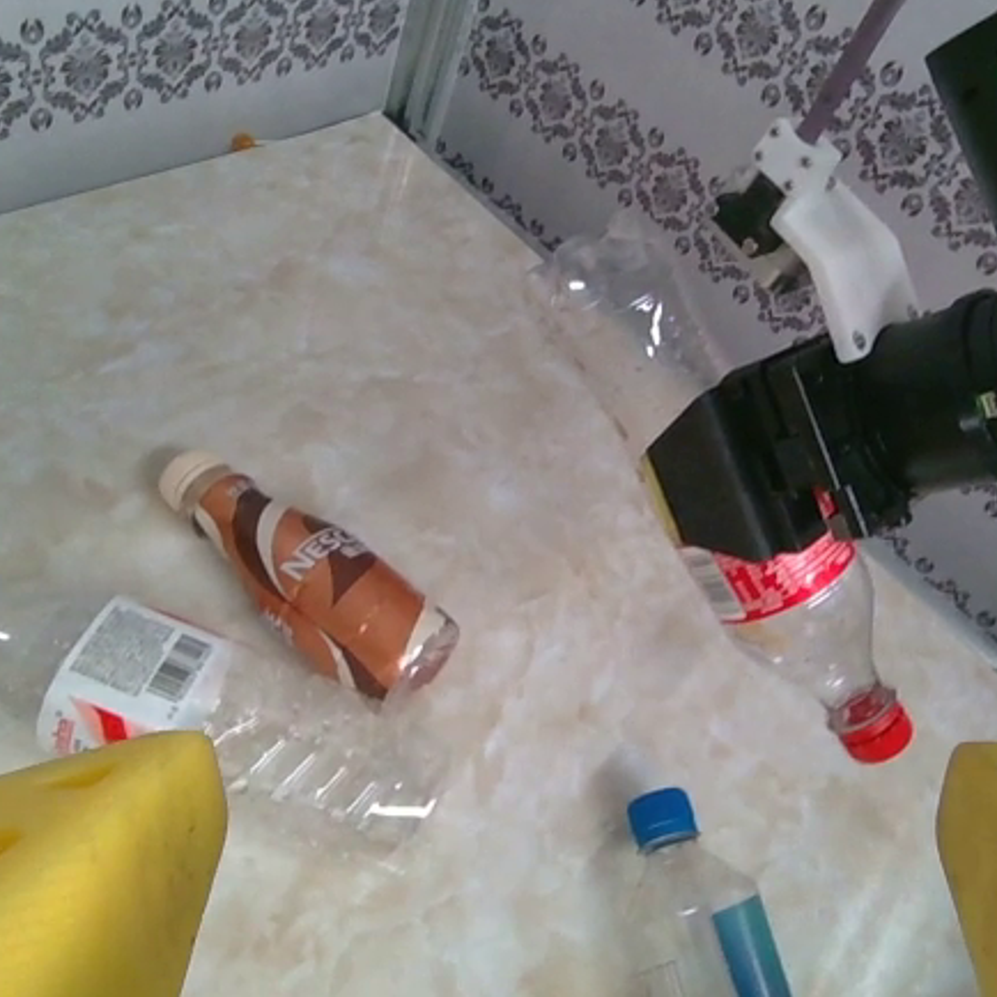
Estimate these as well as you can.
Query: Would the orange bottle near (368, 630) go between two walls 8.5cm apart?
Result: Yes
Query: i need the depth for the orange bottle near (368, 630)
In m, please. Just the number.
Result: 0.395
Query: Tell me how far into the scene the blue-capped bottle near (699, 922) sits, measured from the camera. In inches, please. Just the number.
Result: 16.2
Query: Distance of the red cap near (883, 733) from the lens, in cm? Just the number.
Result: 36.8
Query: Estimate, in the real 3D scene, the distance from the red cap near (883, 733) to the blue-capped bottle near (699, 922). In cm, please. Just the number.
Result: 12.9
